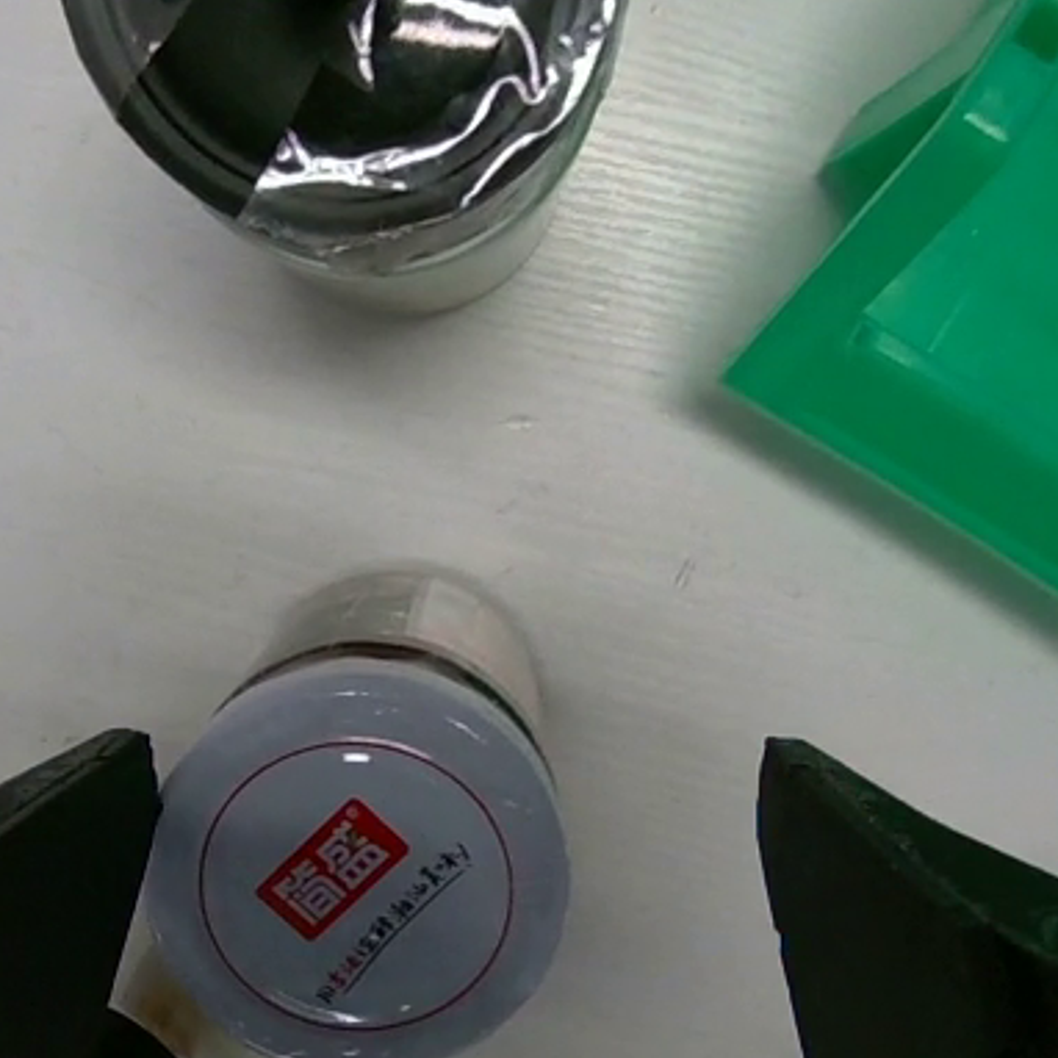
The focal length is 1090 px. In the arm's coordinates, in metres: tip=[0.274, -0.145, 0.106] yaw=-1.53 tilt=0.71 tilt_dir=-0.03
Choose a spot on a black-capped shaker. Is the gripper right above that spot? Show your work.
Black-capped shaker: at (344, 67)
Spot straight below the gripper: (452, 756)
Error right in the image ≈ -0.012 m
Error up in the image ≈ 0.083 m
Image right, in the arm's axes = (cos(yaw), sin(yaw)) = (cos(-1.53), sin(-1.53)) = (0.041, -0.999)
Image up, in the arm's axes = (-sin(yaw), cos(yaw)) = (0.999, 0.041)
Move = error right * image right + error up * image up = -0.012 * (0.041, -0.999) + 0.083 * (0.999, 0.041) = (0.082, 0.015) m
New position = tip + move = (0.274, -0.145) + (0.082, 0.015) = (0.356, -0.130) m
Distance to move = sqrt(0.082^2 + 0.015^2) = 0.083 m
Lined up (within 0.02 m)? 0.083 >= 0.02, so no
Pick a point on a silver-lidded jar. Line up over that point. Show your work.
Silver-lidded jar: at (364, 898)
Spot straight below the gripper: (452, 756)
Error right in the image ≈ -0.012 m
Error up in the image ≈ -0.021 m
Image right, in the arm's axes = (cos(yaw), sin(yaw)) = (cos(-1.53), sin(-1.53)) = (0.041, -0.999)
Image up, in the arm's axes = (-sin(yaw), cos(yaw)) = (0.999, 0.041)
Move = error right * image right + error up * image up = -0.012 * (0.041, -0.999) + (-0.021) * (0.999, 0.041) = (-0.021, 0.011) m
New position = tip + move = (0.274, -0.145) + (-0.021, 0.011) = (0.253, -0.134) m
Distance to move = sqrt((-0.021)^2 + 0.011^2) = 0.024 m
Already lined up (within 0.02 m)? 0.024 >= 0.02, so no
